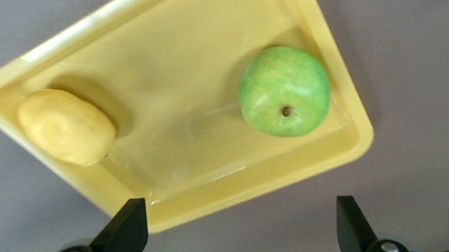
**Someone wants to drag the apple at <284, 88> to the tray at <160, 57>. Do they drag it right or left in the picture?**
left

**If the fingers spread to 4 cm, is the apple too wide for them? True or false?**
True.

